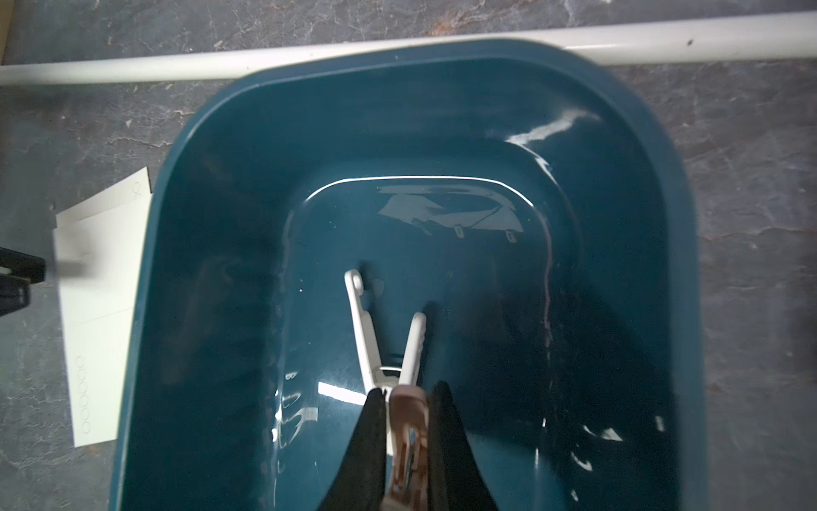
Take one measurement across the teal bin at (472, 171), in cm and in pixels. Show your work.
Actual span ≈ 16.6 cm
Edge pixels: (140, 275), (697, 274)
Span in pixels = √((697 - 140)² + (275 - 274)²) = 557 px
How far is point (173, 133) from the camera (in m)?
0.20
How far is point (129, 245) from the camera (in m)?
0.20
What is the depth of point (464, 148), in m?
0.13
